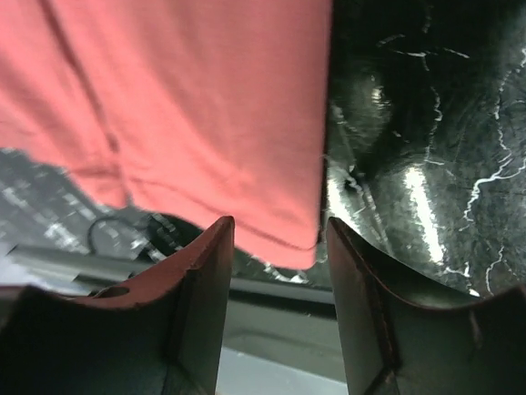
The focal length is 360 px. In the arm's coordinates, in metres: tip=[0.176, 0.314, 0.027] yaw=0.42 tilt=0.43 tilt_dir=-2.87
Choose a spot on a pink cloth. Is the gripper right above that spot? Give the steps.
Pink cloth: pixel (166, 78)
Where the gripper would land: (297, 195)
Error right in the image ≈ -0.057 m
Error up in the image ≈ 0.046 m
Image right, in the arm's axes = (cos(yaw), sin(yaw)) = (cos(0.42), sin(0.42)) = (0.913, 0.408)
Image up, in the arm's axes = (-sin(yaw), cos(yaw)) = (-0.408, 0.913)
Move = error right × image right + error up × image up = -0.057 × (0.913, 0.408) + 0.046 × (-0.408, 0.913) = (-0.071, 0.019) m
Target = tip + move = (0.176, 0.314) + (-0.071, 0.019) = (0.105, 0.333) m
Length of the move = √((-0.071)² + 0.019²) = 0.073 m
Lined up (within 0.02 m)? 0.073 ≥ 0.02, so no
